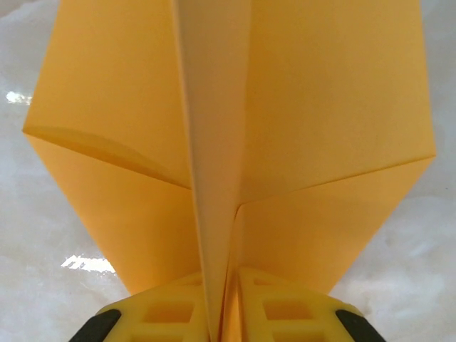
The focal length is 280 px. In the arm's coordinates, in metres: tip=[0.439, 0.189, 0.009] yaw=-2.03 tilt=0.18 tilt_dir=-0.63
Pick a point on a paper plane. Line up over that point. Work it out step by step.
Paper plane: at (320, 107)
Going straight down, the gripper lands at: (230, 279)
Gap right in the image ≈ 0.023 m
Gap up in the image ≈ 0.056 m
Image right, in the arm's axes = (cos(yaw), sin(yaw)) = (cos(-2.03), sin(-2.03)) = (-0.443, -0.896)
Image up, in the arm's axes = (-sin(yaw), cos(yaw)) = (0.896, -0.443)
Move = gap right * image right + gap up * image up = 0.023 * (-0.443, -0.896) + 0.056 * (0.896, -0.443) = (0.040, -0.045) m
Target = tip + move = (0.439, 0.189) + (0.040, -0.045) = (0.479, 0.144) m
Distance to move = sqrt(0.040^2 + (-0.045)^2) = 0.060 m
Already lined up (within 0.02 m)? 0.060 >= 0.02, so no
